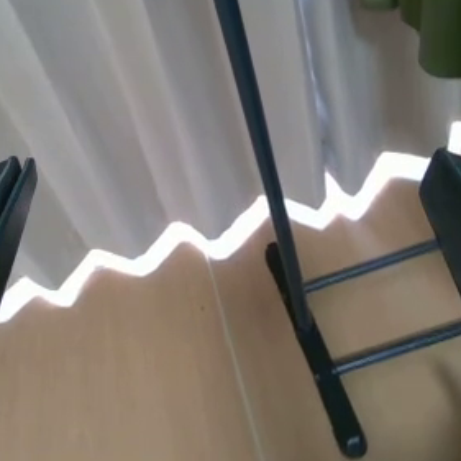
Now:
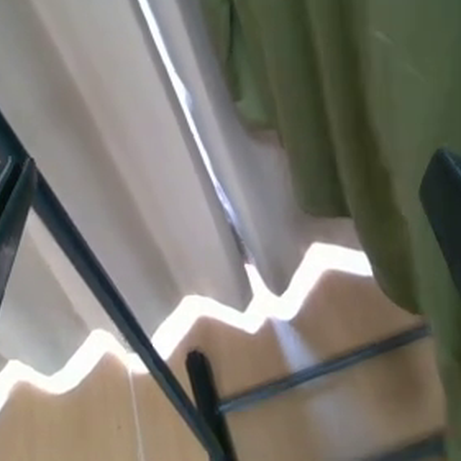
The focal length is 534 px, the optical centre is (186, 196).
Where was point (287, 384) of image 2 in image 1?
[361, 271]
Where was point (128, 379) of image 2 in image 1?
[207, 264]
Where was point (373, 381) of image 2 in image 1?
[442, 268]
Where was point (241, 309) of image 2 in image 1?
[315, 207]
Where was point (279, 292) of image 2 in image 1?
[353, 193]
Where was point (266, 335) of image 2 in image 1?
[338, 229]
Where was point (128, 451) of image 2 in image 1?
[213, 329]
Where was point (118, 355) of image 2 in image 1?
[196, 243]
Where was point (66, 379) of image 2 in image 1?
[147, 263]
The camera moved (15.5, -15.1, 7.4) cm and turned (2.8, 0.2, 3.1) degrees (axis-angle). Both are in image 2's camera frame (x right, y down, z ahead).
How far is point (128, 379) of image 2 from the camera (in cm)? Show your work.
Match in image 1: (207, 264)
Lens distortion: small
Corrected for the turn = (207, 264) rotated by (-2.8, -0.2, -3.1) degrees = (210, 289)
Disparity in y = 289 - 379 = -90 px
Pixels from centre = 289 - 196 = 93 px
Depth = (focal length * move down - pixels from centre * move ahead) / disparity = (534 * (-15.1) - 93 * 7.4) / (-90) = (-8063.4 - 688.2) / (-90) = -8751.6 / (-90) = 97.2 cm
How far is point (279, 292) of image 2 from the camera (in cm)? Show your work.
Match in image 1: (353, 193)
Lens distortion: small
Corrected for the turn = (353, 193) rotated by (-2.8, -0.2, -3.1) degrees = (351, 210)
Disparity in y = 210 - 292 = -82 px
Pixels from centre = 210 - 196 = 14 px
Depth = (focal length * move down - pixels from centre * move ahead) / disparity = (534 * (-15.1) - 14 * 7.4) / (-82) = (-8063.4 - 103.6) / (-82) = -8167 / (-82) = 99.6 cm
